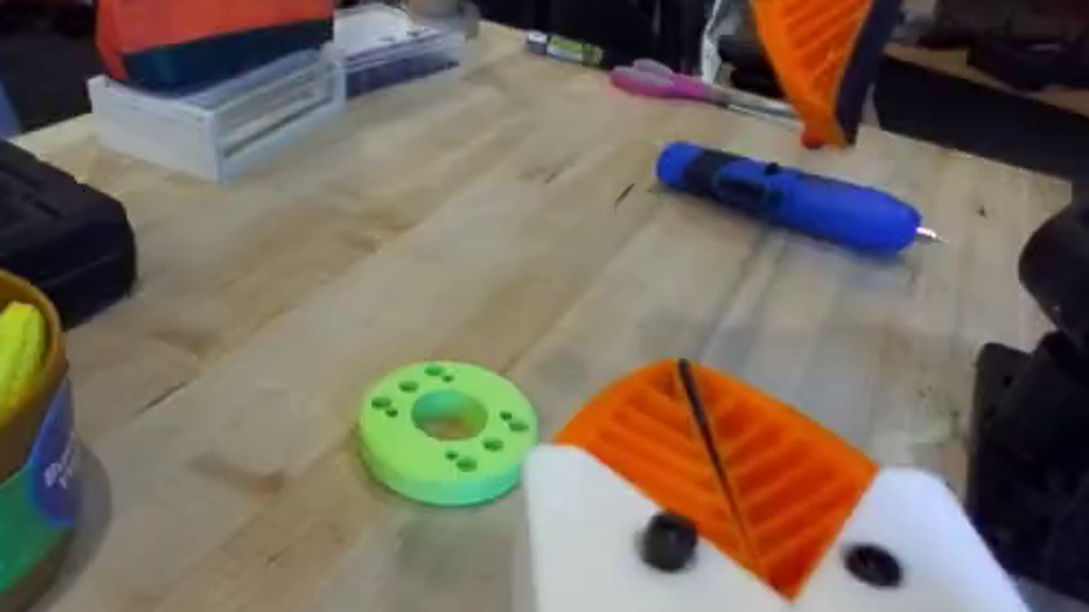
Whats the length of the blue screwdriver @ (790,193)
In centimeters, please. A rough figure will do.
approx. 20 cm

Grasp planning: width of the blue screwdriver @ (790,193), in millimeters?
approx. 44 mm

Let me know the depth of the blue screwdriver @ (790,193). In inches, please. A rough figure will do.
approx. 24 in

